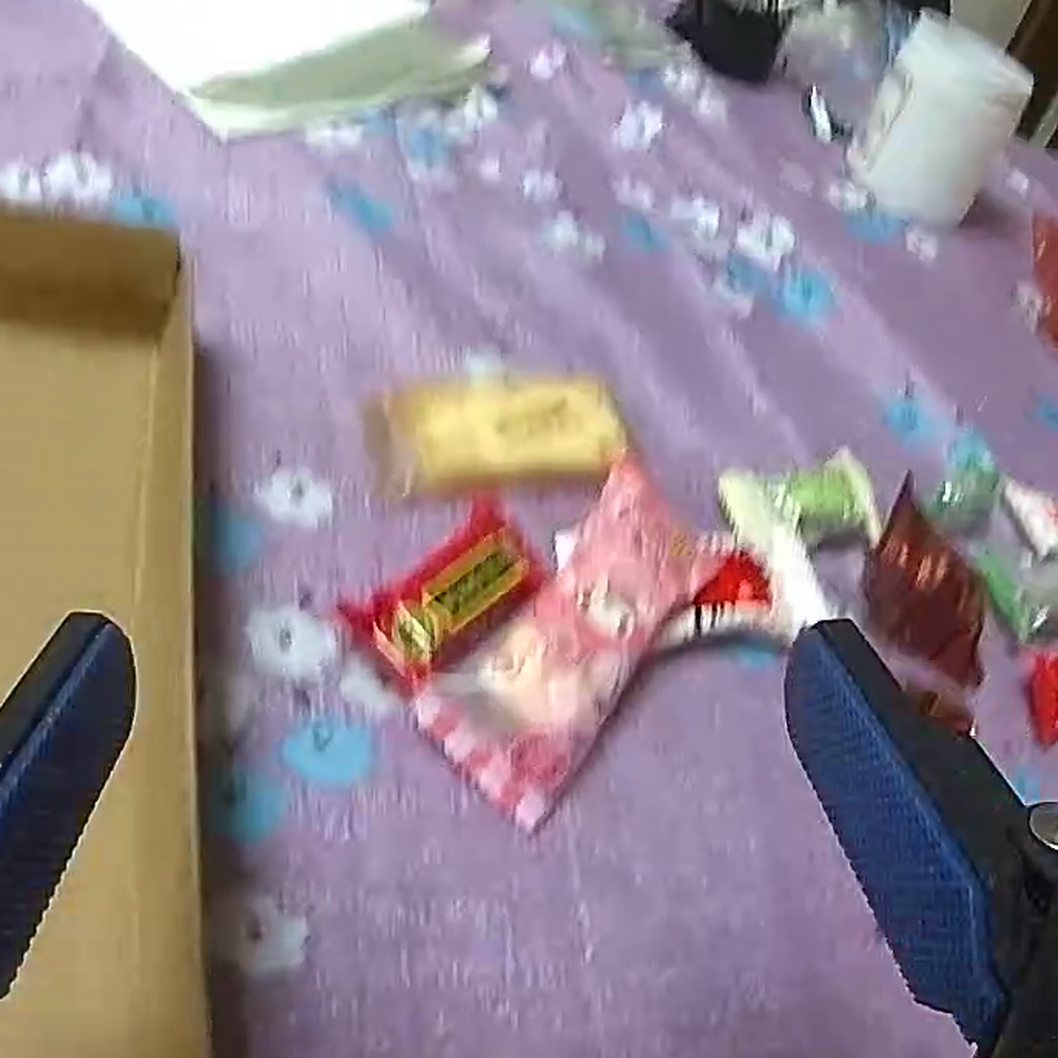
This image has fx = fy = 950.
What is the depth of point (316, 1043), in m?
0.152
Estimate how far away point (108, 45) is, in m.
0.401
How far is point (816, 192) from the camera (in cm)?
49.2
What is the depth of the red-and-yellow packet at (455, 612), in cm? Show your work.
Physical size ≈ 2.4 cm
Opposite edges: (418, 562), (477, 641)
Size in the image = √((477 − 418)² + (641 − 562)²) = 99 px
Distance = focal length × physical size ÷ size in the image = 950 × 2.4 ÷ 99 = 23.0 cm
